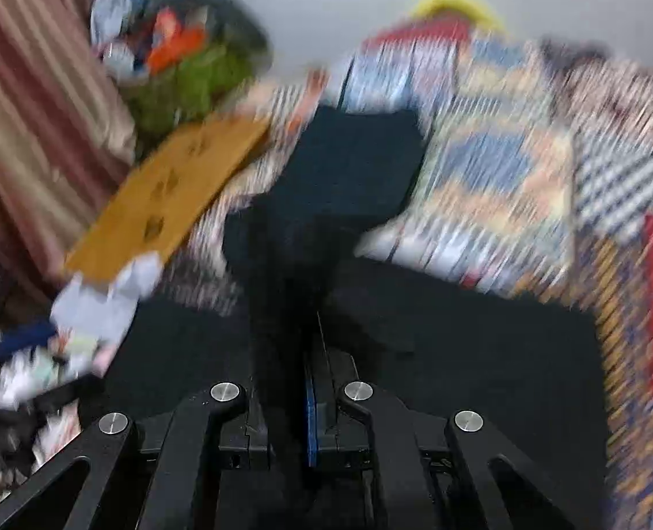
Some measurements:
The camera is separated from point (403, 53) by 58.8 cm.
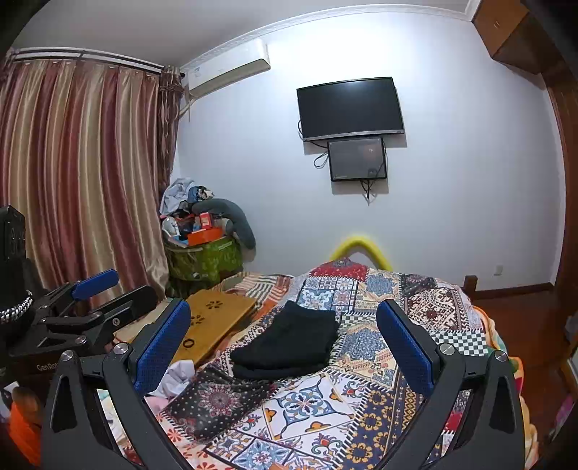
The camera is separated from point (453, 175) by 118.9 cm.
